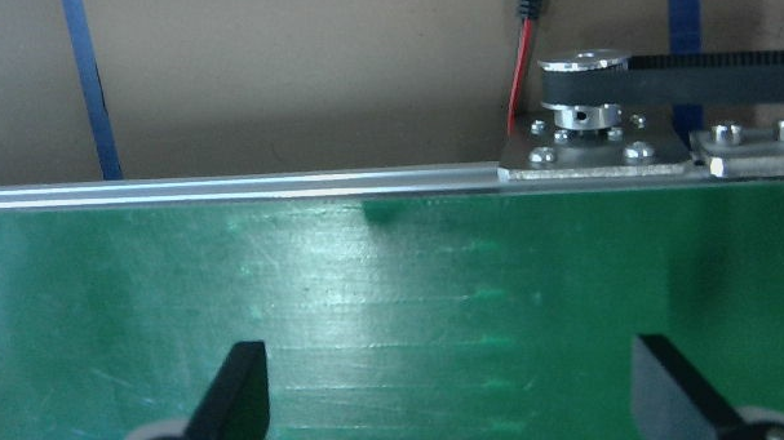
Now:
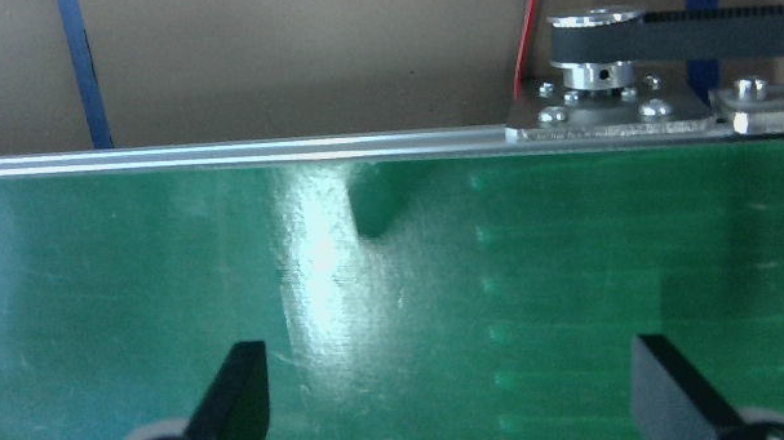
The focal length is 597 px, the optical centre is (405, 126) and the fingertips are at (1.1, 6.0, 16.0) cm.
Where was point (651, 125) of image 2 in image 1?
[634, 168]
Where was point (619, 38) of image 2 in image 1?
[605, 83]
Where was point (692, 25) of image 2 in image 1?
[675, 72]
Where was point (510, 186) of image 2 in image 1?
[501, 221]
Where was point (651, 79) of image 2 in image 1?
[637, 118]
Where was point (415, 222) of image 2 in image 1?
[409, 252]
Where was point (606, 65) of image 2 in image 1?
[593, 107]
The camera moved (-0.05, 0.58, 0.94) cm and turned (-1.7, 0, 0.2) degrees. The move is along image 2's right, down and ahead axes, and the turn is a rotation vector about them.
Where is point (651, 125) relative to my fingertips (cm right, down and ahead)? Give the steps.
Same point in image 1: (634, 168)
Lens distortion: small
Without the rotation = (634, 168) rotated by (1.7, 0, -0.2) degrees = (634, 149)
Parallax in y = 149 - 125 = 24 px
Pixels from centre = 149 - 126 = 23 px
Depth = (focal length * move down - pixels from centre * move ahead) / parallax = (597 * 0.58 - 23 * 0.94) / 24 = (346.26 - 21.62) / 24 = 324.64 / 24 = 13.5 cm
Right of the camera = (x - centre x) * depth / focal length = (651 - 405) * 13.5 / 597 = 5.6 cm
Down from the camera = (y - centre y) * depth / focal length = (125 - 126) * 13.5 / 597 = 0.0 cm
From the fingertips = (right, down, depth) - fingertips = (5.6, 0.0, 13.5) - (1.1, 6.0, 16.0) = (4.5, -6.0, -2.5) cm
Between the fingers? no
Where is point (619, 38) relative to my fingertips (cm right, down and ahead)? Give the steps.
Same point in image 1: (605, 83)
Lens distortion: small
Without the rotation = (605, 83) rotated by (1.7, 0, -0.2) degrees = (605, 64)
Parallax in y = 64 - 38 = 26 px
Pixels from centre = 64 - 126 = -62 px
Depth = (focal length * move down - pixels from centre * move ahead) / parallax = (597 * 0.58 - (-62) * 0.94) / 26 = (346.26 - (-58.28)) / 26 = 404.54 / 26 = 15.6 cm
Right of the camera = (x - centre x) * depth / focal length = (619 - 405) * 15.6 / 597 = 5.6 cm
Down from the camera = (y - centre y) * depth / focal length = (38 - 126) * 15.6 / 597 = -2.3 cm
From the fingertips = (right, down, depth) - fingertips = (5.6, -2.3, 15.6) - (1.1, 6.0, 16.0) = (4.5, -8.3, -0.4) cm
Between the fingers? no
